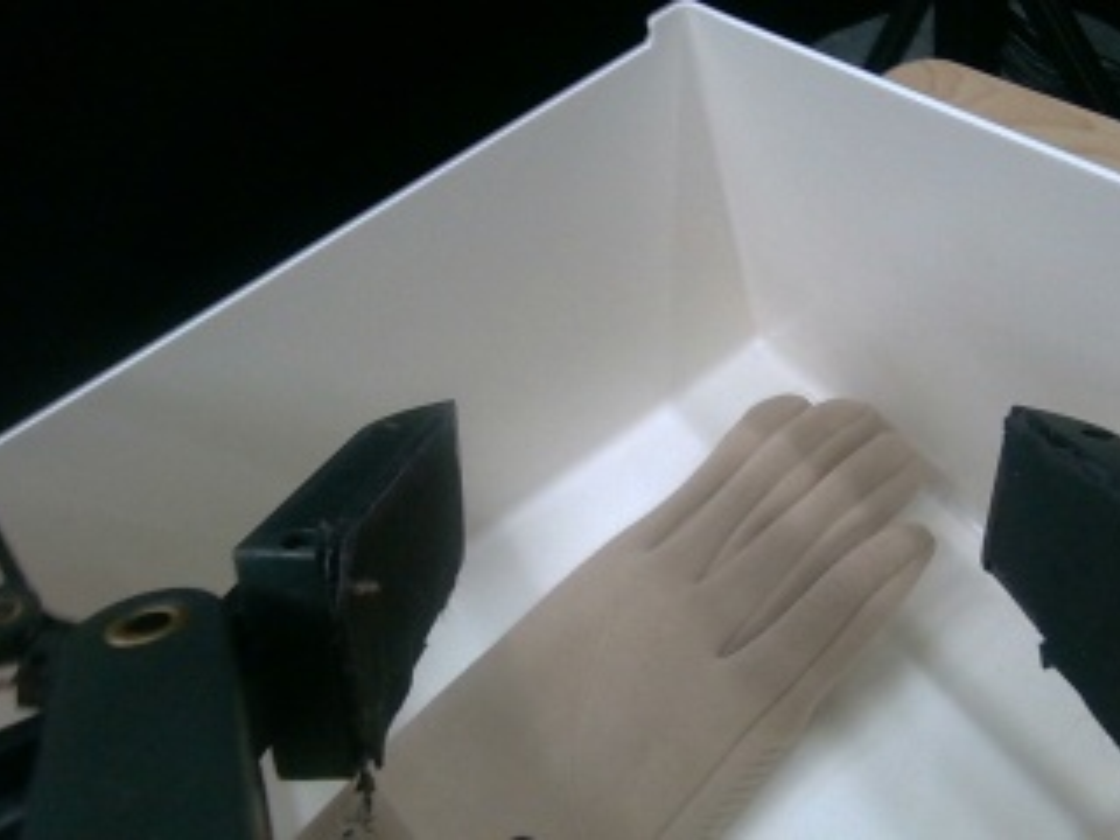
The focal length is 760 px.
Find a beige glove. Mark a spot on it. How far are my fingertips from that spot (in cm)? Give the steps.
Where the fingertips would meet: at (709, 463), depth ~ 11.2 cm
Beige glove: at (610, 729), depth ~ 21.3 cm
Ahead = object depth - fingertip depth = 21.3 - 11.2 = 10.1 cm
Right of the fingertips ~ -2.0 cm
Down from the fingertips ~ 8.1 cm
Total distance = sqrt(ahead**2 + right**2 + down**2) = sqrt(10.1**2 + (-2.0)**2 + 8.1**2) = 13.1 cm
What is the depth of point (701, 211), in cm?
27.1
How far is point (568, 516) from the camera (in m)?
0.30
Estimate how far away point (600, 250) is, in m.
0.26
